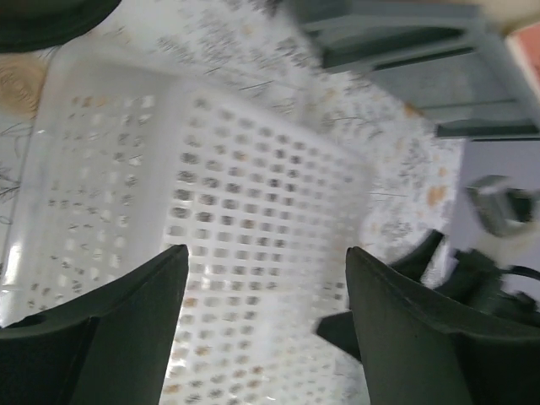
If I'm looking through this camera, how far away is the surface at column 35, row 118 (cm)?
22.5 cm
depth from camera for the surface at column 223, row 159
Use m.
0.203 m
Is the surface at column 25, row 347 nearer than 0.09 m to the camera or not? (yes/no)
yes
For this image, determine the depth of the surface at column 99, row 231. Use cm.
25.8 cm
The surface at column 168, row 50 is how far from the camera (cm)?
28.0 cm
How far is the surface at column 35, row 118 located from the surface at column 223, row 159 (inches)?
4.9 in
